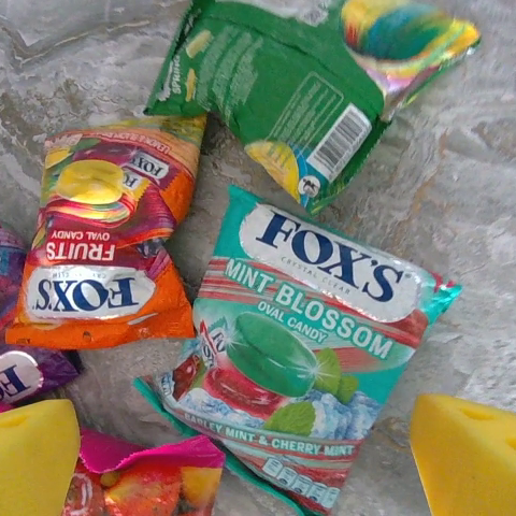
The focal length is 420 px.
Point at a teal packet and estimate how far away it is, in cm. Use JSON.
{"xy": [311, 319], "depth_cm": 20.7}
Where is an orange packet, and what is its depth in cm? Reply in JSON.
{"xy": [101, 285], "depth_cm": 25.6}
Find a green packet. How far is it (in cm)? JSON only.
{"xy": [309, 86], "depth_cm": 20.4}
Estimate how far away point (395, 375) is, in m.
0.205
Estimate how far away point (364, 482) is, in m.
0.225
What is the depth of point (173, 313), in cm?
25.5
